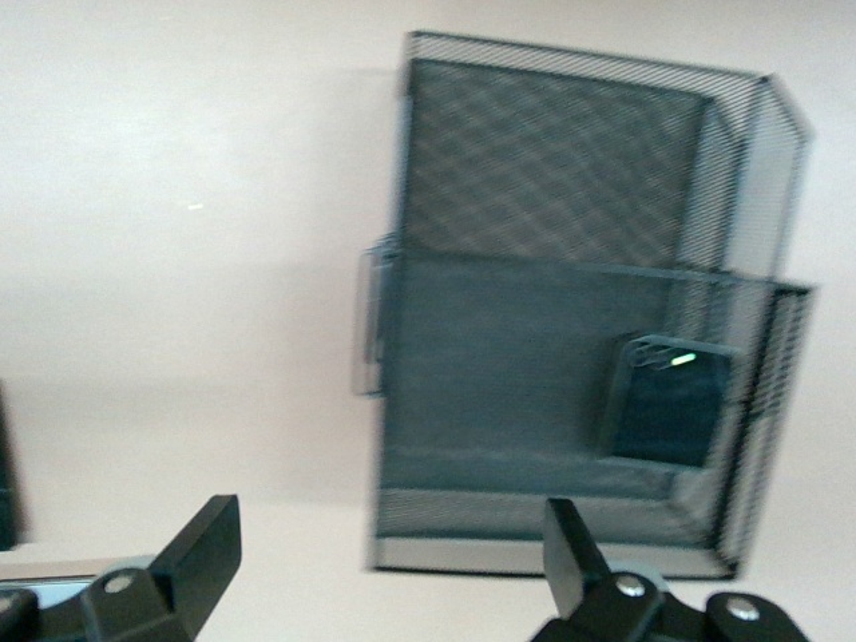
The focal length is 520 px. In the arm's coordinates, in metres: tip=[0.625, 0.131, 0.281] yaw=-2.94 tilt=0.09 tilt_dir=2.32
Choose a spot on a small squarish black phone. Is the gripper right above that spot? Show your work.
Small squarish black phone: at (665, 403)
Going straight down, the gripper lands at: (399, 361)
Gap right in the picture ≈ 0.163 m
Gap up in the picture ≈ -0.021 m
Picture right, in the arm's axes = (cos(yaw), sin(yaw)) = (cos(-2.94), sin(-2.94)) = (-0.980, -0.200)
Picture up, in the arm's axes = (-sin(yaw), cos(yaw)) = (0.200, -0.980)
Move = gap right × picture right + gap up × picture up = 0.163 × (-0.980, -0.200) + (-0.021) × (0.200, -0.980) = (-0.164, -0.012) m
Target = tip + move = (0.625, 0.131) + (-0.164, -0.012) = (0.461, 0.119) m
Length of the move = √((-0.164)² + (-0.012)²) = 0.164 m
Lined up (within 0.02 m)? 0.164 ≥ 0.02, so no
